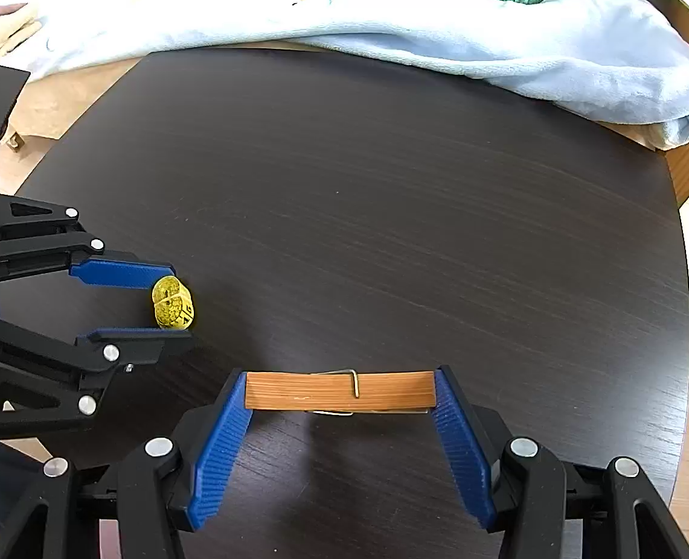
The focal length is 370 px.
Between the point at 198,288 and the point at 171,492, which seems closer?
the point at 171,492

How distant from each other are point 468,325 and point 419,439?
60mm

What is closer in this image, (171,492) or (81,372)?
(171,492)

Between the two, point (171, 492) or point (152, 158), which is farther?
point (152, 158)

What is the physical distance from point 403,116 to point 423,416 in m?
0.207

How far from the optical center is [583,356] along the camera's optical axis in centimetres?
16.0

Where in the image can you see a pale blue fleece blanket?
(550,44)

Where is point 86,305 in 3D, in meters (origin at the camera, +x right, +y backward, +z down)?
(-0.166, -0.196, 0.016)

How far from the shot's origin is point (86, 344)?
127 millimetres

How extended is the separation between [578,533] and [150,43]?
61.2cm

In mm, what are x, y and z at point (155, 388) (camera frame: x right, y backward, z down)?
(-98, -169, 57)

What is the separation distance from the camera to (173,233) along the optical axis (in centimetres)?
21.7

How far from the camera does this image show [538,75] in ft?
0.788

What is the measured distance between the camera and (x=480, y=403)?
156 millimetres

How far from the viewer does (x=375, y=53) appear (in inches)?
11.47

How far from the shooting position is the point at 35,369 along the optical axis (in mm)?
104

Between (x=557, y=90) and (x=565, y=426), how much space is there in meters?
0.252

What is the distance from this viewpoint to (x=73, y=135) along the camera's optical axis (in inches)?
11.78

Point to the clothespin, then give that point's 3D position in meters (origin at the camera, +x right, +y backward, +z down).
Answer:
[340, 389], at (-0.001, -0.112, 0.034)
